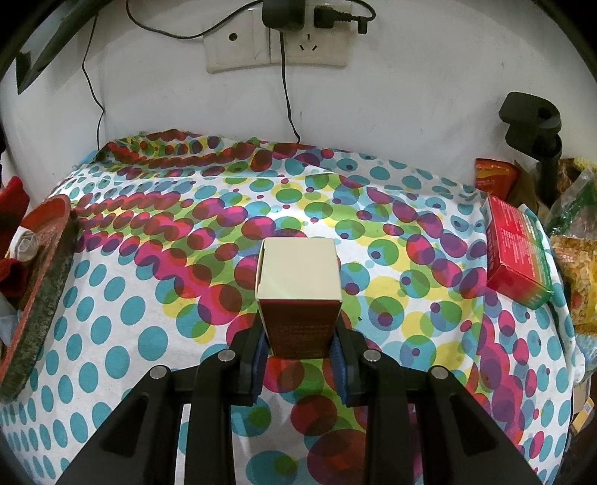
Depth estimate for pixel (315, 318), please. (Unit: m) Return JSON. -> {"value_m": 0.078}
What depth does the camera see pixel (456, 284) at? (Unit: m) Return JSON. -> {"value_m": 0.143}
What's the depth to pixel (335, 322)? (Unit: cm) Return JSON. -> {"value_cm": 8.3}
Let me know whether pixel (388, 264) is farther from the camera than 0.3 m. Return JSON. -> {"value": false}
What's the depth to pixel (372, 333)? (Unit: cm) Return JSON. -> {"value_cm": 12.5}
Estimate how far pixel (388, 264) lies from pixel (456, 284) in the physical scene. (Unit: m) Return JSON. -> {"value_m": 0.058}
